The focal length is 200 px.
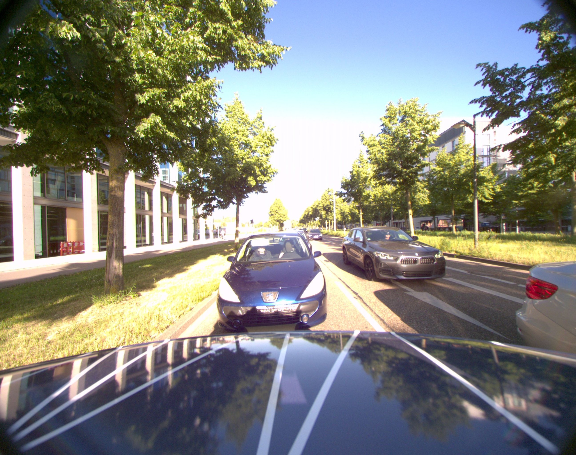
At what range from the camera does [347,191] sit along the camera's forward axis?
80.4ft

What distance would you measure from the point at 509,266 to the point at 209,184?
50.2 ft

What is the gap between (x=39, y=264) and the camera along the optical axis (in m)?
10.4

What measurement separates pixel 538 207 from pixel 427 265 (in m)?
34.6

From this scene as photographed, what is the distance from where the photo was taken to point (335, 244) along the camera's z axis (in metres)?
18.8

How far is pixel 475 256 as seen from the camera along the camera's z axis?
831cm

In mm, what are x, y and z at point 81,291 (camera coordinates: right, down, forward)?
(-5958, 1775, 5809)

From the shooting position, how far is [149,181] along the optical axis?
7039 mm

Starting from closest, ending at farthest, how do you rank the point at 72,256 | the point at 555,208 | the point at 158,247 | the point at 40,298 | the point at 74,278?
the point at 40,298
the point at 74,278
the point at 72,256
the point at 158,247
the point at 555,208

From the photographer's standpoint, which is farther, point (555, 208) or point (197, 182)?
point (555, 208)

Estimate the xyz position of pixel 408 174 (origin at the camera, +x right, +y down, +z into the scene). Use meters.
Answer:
(7.94, -3.68, 13.41)

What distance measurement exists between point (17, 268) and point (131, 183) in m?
11.2

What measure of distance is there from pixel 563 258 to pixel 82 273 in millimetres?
18255

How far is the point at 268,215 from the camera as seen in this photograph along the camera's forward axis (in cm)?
5391

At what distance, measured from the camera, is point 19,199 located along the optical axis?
10945 millimetres

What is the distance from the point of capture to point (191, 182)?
12.5 meters

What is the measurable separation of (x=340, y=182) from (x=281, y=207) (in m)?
30.6

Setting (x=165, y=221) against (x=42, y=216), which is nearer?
(x=42, y=216)

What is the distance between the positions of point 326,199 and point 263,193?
96.6ft

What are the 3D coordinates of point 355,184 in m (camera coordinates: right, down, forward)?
(8.29, -5.70, 25.41)

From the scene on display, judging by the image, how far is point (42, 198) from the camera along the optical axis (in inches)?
580

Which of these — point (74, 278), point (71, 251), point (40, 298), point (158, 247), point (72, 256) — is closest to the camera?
point (40, 298)

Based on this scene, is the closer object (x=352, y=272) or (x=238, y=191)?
(x=352, y=272)
